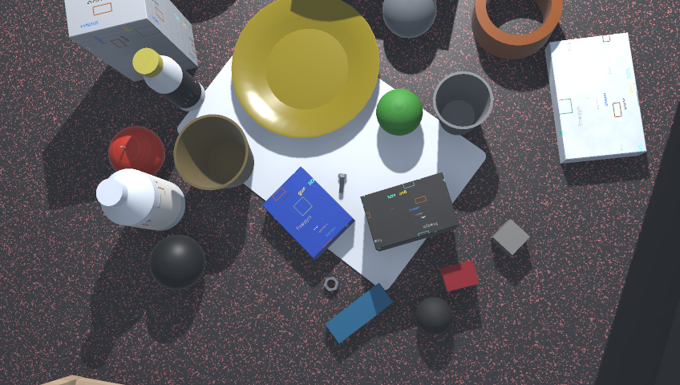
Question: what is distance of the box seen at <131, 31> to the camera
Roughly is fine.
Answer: 67 cm

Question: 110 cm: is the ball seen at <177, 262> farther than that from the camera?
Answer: no

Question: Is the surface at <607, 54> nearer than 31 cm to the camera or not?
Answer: no

